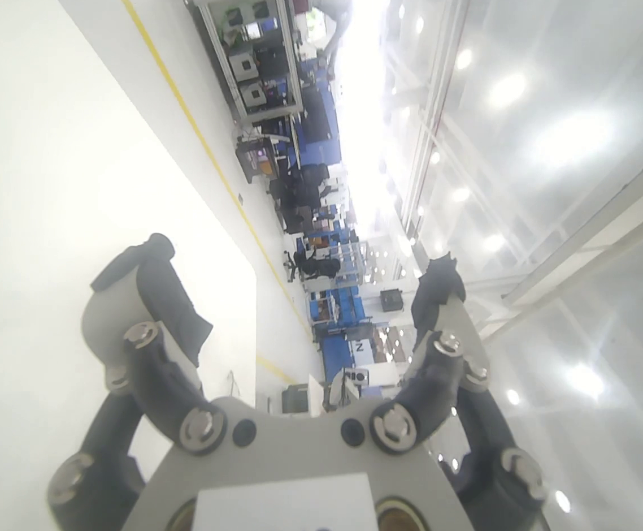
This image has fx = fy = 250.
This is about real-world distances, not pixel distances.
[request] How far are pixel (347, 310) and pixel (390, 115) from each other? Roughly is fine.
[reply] 19 feet.
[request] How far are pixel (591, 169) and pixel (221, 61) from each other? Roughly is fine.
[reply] 19 feet.
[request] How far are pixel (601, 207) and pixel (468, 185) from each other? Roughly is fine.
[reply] 9 feet.
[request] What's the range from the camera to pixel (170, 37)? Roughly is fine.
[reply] 6 feet.
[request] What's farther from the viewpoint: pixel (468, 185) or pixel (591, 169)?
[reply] Pixel (468, 185).
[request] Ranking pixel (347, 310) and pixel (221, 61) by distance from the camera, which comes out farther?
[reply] Pixel (347, 310).
